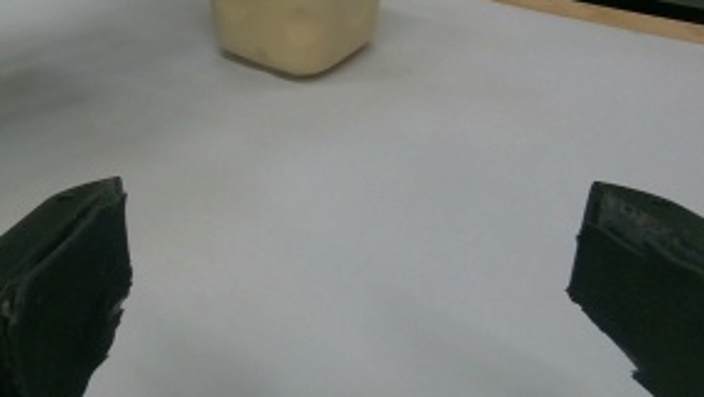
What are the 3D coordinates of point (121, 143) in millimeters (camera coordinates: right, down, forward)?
(-112, -27, 248)

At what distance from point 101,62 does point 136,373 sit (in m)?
0.224

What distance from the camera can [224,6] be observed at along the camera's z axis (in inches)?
11.49

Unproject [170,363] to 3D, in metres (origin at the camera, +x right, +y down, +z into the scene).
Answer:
(-0.057, 0.052, 0.163)

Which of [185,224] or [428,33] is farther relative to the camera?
[428,33]

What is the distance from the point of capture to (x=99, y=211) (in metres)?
0.077

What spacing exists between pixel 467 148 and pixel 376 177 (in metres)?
0.051

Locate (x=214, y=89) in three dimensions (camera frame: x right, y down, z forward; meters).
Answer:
(-0.078, -0.062, 0.292)

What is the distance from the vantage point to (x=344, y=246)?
20.6 centimetres

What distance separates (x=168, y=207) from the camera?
0.710ft

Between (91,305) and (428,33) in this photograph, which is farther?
(428,33)

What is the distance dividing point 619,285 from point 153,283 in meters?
0.150

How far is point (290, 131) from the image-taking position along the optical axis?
0.869ft

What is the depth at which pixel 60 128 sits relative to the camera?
0.255m

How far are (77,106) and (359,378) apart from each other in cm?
21.1

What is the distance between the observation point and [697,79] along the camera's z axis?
12.83 inches

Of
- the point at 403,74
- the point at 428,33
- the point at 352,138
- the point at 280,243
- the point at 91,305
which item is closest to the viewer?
the point at 91,305

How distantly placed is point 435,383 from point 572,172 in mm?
131

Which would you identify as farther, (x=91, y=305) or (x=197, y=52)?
(x=197, y=52)

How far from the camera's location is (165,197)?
0.221m

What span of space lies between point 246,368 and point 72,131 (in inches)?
6.51

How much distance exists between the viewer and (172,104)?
27.8 cm

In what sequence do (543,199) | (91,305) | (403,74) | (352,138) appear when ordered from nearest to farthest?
(91,305)
(543,199)
(352,138)
(403,74)
